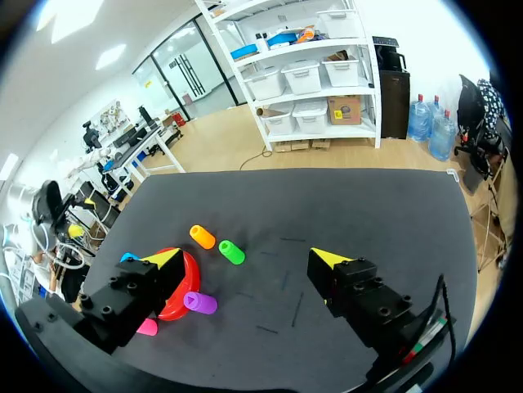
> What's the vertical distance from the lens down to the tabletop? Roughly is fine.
11 in.
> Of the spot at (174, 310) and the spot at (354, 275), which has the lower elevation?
The spot at (174, 310).
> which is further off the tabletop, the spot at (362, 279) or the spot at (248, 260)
The spot at (362, 279).
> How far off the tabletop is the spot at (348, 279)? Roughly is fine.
8 in.
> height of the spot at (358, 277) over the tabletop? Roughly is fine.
7 in.
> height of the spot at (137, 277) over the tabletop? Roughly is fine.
9 in.
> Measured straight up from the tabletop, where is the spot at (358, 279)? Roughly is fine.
7 in.
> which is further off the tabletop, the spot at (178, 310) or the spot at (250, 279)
The spot at (178, 310).
